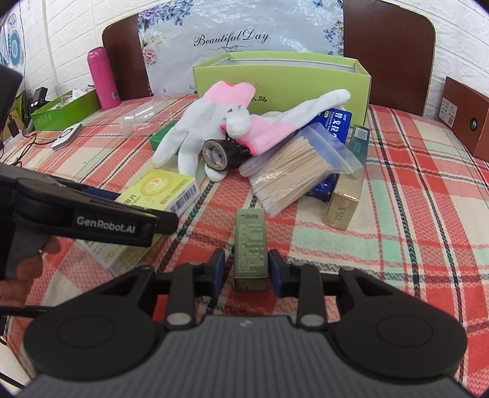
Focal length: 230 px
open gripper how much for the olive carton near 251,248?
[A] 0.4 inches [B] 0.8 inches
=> B
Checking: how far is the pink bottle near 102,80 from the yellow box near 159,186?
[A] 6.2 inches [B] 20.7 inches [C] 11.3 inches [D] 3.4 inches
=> B
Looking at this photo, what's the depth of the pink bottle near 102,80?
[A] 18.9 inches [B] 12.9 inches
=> A
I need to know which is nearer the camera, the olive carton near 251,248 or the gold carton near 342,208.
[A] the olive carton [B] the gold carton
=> A
